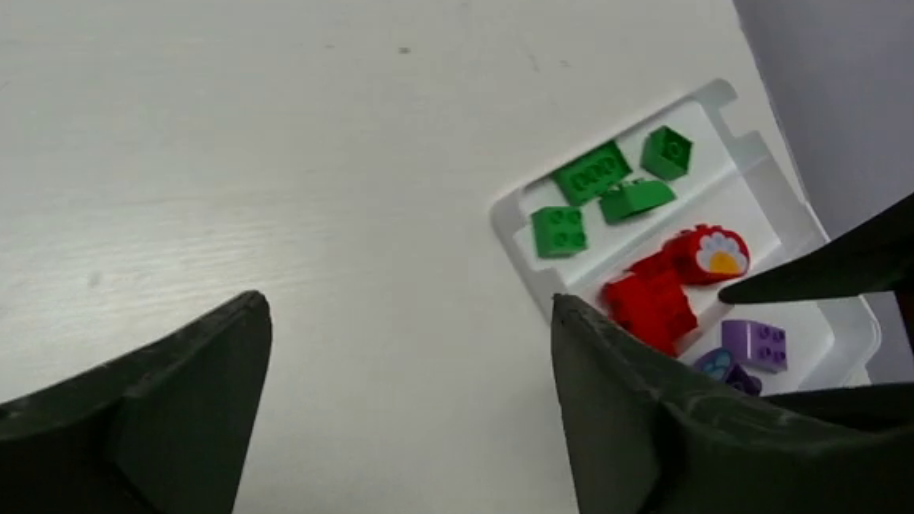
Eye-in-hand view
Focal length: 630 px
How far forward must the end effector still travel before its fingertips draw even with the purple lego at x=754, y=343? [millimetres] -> 162 millimetres.
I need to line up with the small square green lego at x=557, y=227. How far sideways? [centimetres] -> Right 9.2 centimetres.
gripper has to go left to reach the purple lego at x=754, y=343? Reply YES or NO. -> NO.
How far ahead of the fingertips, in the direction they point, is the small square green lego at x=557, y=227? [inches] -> 7.9 inches.
